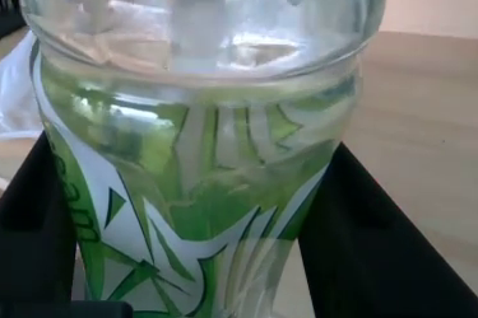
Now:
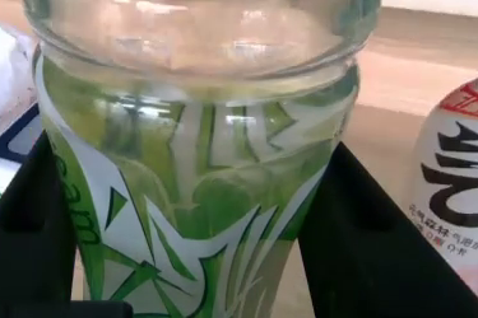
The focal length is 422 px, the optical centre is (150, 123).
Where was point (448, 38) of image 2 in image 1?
out of view
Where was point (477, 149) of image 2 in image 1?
out of view
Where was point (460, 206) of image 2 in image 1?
out of view
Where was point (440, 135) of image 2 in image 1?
out of view
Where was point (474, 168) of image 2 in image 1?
out of view
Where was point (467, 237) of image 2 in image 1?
out of view
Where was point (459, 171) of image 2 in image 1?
out of view
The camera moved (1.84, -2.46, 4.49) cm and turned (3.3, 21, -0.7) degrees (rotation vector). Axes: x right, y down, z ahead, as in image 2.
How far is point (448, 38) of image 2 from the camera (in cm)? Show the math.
Match in image 1: out of view, so can't triangulate
Depth ≈ 51.7 cm
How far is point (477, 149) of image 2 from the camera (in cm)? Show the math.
Match in image 1: out of view, so can't triangulate
Depth ≈ 20.3 cm
